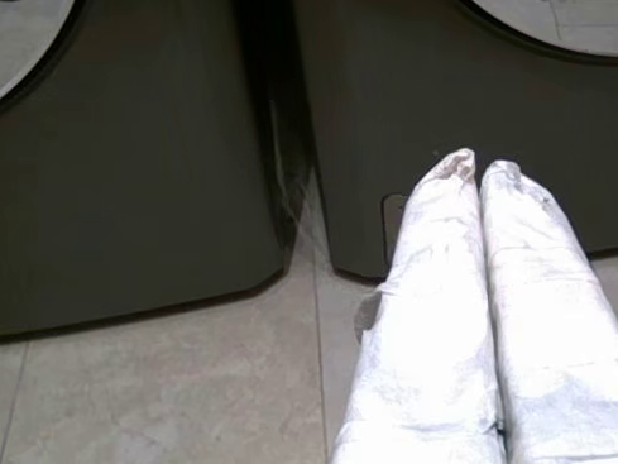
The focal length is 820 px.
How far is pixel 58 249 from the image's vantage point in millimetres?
900

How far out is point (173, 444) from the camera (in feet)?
2.906

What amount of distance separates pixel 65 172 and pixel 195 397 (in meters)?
0.277

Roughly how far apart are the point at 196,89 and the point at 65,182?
0.165m

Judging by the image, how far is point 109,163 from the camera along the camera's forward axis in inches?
32.87

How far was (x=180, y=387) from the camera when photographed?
36.78 inches

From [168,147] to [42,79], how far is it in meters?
0.132

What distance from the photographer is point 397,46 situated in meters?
0.761

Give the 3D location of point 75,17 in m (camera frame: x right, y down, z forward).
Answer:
(-0.195, -0.180, 0.724)

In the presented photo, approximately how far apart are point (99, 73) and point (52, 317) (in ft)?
1.077

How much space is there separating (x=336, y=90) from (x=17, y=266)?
38.8cm

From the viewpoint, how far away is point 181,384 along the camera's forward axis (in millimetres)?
937

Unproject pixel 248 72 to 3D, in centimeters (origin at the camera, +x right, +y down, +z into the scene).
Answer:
(-5.9, -15.6, 82.6)

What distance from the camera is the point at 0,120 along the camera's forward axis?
0.785m

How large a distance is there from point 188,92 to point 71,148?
4.92 inches

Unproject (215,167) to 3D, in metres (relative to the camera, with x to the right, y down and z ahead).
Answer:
(-0.094, -0.066, 0.861)

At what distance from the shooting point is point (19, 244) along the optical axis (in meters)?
0.888

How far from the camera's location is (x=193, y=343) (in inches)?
38.37

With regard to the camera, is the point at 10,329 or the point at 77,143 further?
the point at 10,329
